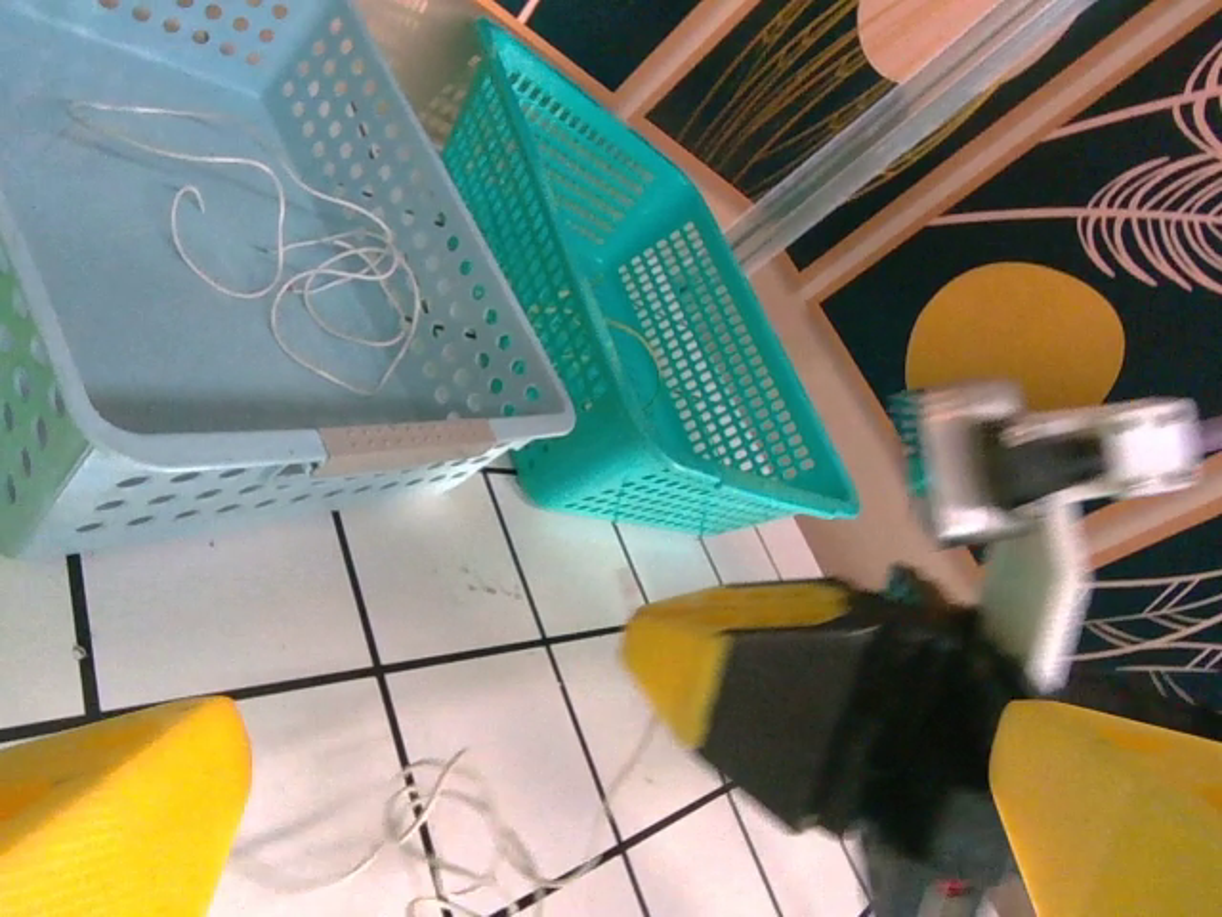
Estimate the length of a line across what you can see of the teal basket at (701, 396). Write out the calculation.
Physical span ≈ 33.4 cm
Edge pixels: (477, 73), (710, 531)
Apparent span = √((710 - 477)² + (531 - 73)²) = 514 px
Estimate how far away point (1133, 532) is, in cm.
61.9
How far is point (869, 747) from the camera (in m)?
0.192
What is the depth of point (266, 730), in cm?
25.4
